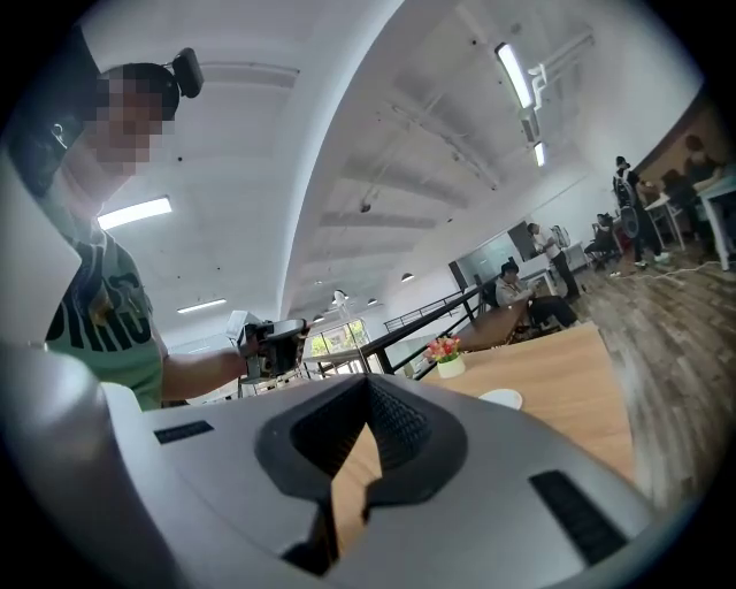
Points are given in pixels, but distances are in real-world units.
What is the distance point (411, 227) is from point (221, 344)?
6808 millimetres

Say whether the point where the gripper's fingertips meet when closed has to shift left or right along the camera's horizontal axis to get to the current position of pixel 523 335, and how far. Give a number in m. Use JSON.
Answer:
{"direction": "right", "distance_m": 1.930}

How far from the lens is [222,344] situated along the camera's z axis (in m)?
3.912

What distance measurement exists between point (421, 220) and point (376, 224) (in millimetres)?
2016

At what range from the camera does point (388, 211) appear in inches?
179.01

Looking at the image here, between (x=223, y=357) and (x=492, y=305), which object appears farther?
(x=492, y=305)

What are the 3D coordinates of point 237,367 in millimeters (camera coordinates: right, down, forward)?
(-288, 170, 308)

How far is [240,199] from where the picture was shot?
7.420ft

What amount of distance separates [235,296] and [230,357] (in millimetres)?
5673

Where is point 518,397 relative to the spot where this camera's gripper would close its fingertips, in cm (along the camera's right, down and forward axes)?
(42.7, 25.1, 24.7)

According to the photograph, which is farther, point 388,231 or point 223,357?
point 388,231

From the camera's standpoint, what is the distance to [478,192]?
461.9cm

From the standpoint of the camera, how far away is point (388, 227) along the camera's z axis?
4.939 meters

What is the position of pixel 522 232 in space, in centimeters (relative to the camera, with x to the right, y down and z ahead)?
(576.0, -214.5, 509.8)

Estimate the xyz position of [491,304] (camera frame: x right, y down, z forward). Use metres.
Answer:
(1.586, 0.186, 1.980)

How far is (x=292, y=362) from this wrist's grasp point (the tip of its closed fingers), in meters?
0.308

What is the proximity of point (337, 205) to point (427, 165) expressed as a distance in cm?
207.5

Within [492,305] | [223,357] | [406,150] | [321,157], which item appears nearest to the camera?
[223,357]

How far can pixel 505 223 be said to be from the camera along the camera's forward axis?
15.190 ft

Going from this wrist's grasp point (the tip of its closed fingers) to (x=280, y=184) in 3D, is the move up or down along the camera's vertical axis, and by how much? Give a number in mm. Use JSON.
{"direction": "up", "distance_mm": 1734}

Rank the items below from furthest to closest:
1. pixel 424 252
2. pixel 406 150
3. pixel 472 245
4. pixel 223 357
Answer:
1. pixel 424 252
2. pixel 472 245
3. pixel 406 150
4. pixel 223 357

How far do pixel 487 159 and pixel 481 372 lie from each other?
4.731 m

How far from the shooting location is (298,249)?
5.714ft

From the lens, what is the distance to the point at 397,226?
506.8cm

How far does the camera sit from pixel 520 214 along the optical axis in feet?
13.579

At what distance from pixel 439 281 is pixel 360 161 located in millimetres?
5544

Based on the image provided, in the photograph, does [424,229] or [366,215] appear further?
[424,229]
